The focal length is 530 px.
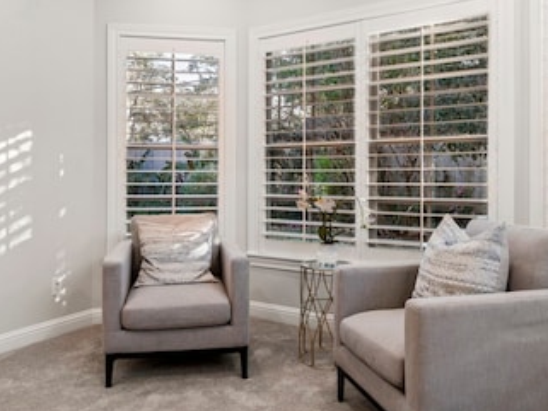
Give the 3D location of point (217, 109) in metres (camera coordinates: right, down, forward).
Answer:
(-0.44, -0.74, 4.02)

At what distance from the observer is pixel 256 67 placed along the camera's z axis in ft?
13.1

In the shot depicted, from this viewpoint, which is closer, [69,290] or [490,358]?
[490,358]

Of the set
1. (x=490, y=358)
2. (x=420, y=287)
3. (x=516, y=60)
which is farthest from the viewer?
(x=516, y=60)

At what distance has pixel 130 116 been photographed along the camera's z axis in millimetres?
3893

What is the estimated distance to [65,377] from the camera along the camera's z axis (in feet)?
9.65

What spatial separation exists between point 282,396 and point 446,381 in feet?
3.45

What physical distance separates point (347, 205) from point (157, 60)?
1.76 metres

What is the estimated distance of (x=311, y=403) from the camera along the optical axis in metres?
2.67

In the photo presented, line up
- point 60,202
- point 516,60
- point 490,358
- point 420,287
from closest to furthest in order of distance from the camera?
1. point 490,358
2. point 420,287
3. point 516,60
4. point 60,202

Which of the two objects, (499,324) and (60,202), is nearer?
(499,324)

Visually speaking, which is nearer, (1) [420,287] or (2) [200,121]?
(1) [420,287]

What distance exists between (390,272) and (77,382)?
176 cm

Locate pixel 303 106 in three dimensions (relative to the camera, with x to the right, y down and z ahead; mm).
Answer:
(205, -724, 3819)

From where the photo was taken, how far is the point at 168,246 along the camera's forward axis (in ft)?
10.9

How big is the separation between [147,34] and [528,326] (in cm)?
314

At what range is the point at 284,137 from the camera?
12.8 feet

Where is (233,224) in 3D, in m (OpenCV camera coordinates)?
(-0.32, 0.14, 4.12)

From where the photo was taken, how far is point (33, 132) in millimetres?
3412

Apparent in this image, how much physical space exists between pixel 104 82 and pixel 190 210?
44.9 inches

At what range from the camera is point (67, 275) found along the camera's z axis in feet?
12.2

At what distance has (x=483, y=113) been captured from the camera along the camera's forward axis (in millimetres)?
3125

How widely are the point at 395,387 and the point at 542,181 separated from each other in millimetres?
1454
